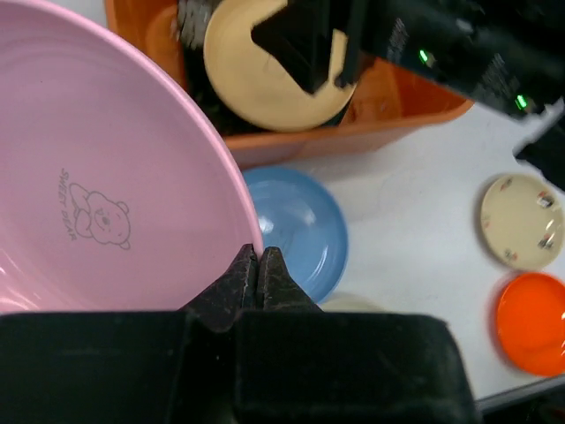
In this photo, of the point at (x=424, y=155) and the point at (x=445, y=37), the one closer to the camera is the point at (x=445, y=37).
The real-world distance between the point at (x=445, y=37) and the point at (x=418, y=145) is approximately 36.7 centimetres.
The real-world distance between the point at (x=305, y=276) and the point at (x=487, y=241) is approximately 29.4 centimetres.
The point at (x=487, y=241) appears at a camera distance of 52.7 centimetres.
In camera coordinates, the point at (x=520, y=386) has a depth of 50.8 centimetres.
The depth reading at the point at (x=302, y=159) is 48.9 centimetres.
